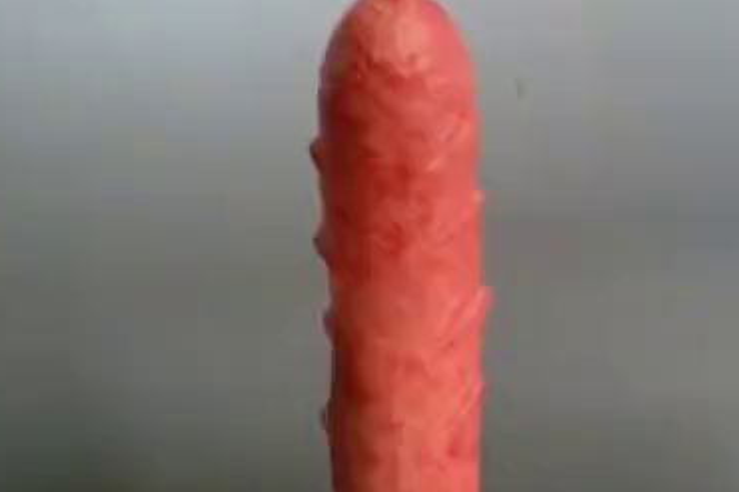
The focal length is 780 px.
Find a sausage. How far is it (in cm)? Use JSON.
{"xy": [398, 145], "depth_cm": 12.0}
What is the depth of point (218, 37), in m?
0.30
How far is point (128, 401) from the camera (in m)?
0.34
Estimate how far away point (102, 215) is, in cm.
31.7
